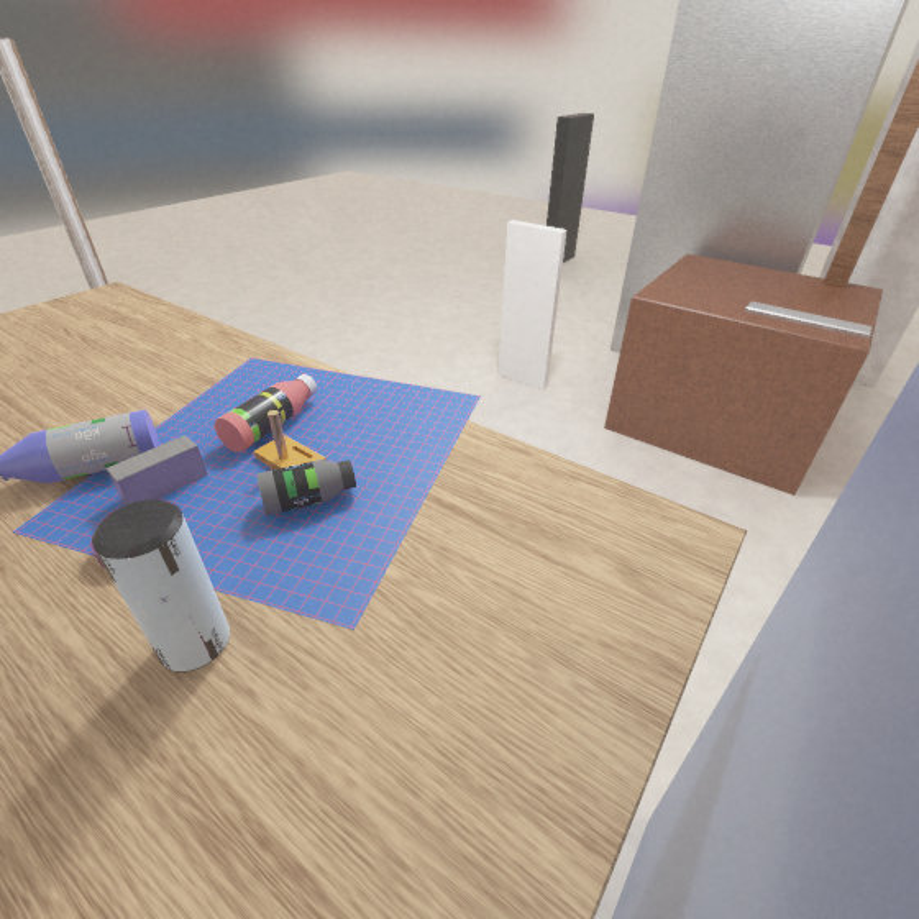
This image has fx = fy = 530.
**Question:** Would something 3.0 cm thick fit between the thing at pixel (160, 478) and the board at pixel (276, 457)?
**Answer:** Yes

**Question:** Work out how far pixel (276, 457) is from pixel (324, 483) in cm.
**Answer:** 10.5

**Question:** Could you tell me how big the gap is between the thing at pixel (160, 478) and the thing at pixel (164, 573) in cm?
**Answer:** 17.0

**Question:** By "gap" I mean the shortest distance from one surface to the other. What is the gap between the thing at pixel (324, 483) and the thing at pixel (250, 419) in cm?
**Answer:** 8.1

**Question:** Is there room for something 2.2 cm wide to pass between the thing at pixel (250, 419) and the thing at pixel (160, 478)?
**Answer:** Yes

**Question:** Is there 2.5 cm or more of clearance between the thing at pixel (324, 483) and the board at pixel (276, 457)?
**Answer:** No

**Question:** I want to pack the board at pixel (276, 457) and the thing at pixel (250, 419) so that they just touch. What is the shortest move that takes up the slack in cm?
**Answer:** 1.1

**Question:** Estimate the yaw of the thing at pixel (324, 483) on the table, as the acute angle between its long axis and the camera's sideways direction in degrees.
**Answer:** 23

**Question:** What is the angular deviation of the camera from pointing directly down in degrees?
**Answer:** 53

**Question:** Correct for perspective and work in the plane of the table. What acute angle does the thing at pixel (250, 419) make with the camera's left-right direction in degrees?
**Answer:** 62

